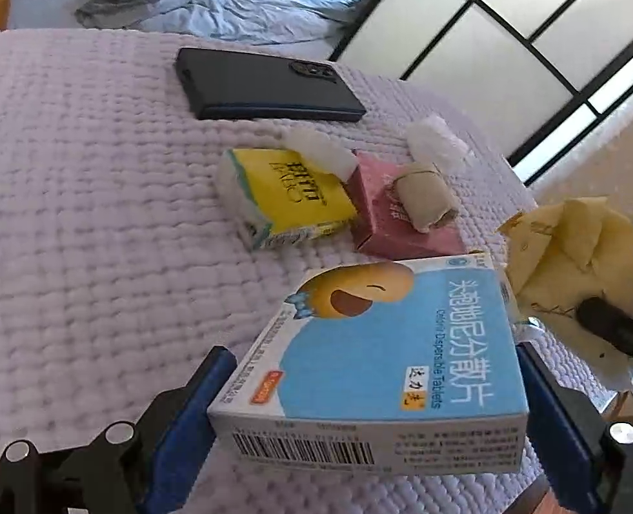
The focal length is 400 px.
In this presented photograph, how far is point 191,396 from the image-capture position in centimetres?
9.1

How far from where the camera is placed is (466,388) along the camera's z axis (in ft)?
0.27

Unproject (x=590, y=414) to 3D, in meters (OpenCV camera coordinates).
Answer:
(0.061, 0.036, 0.069)

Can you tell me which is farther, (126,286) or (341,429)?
(126,286)

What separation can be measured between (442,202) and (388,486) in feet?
0.53

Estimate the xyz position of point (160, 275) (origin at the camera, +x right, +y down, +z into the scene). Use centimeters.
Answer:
(-7.1, 0.8, 17.1)

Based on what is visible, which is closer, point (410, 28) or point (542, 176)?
point (410, 28)

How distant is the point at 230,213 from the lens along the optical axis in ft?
0.68

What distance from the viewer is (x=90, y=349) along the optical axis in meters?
0.14

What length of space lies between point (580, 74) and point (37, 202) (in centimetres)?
132.3

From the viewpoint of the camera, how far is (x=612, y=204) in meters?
1.33

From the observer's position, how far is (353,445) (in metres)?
0.09

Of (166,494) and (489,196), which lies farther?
(489,196)

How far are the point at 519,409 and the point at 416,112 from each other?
401 mm

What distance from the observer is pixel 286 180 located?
8.41 inches

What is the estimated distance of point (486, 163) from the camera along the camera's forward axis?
449 mm

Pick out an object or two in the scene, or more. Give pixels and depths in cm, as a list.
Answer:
- yellow tissue pack [286,197]: 20.6 cm
- brown paper roll [424,197]: 23.5 cm
- pink box [392,220]: 24.3 cm
- black phone [270,94]: 26.3 cm
- blue medicine box [386,349]: 10.5 cm

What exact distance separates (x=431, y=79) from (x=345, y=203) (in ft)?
3.71
